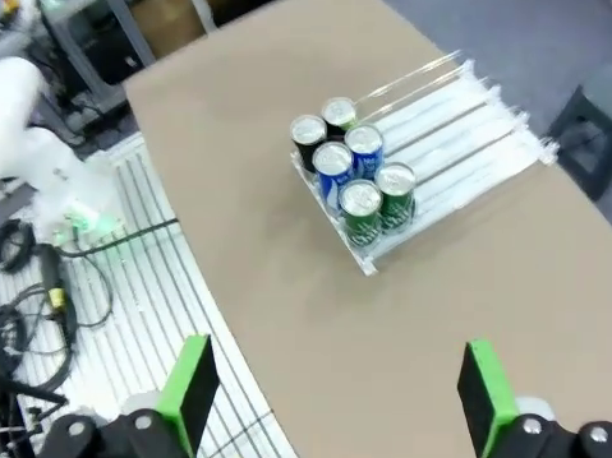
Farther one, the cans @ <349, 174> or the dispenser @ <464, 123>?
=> the dispenser
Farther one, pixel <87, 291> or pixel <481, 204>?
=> pixel <87, 291>
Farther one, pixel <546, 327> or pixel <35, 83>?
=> pixel <35, 83>
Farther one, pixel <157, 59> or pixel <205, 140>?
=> pixel <157, 59>
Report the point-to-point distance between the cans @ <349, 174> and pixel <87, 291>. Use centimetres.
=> ~63.9 cm
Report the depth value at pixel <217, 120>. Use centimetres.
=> ~86.0 cm
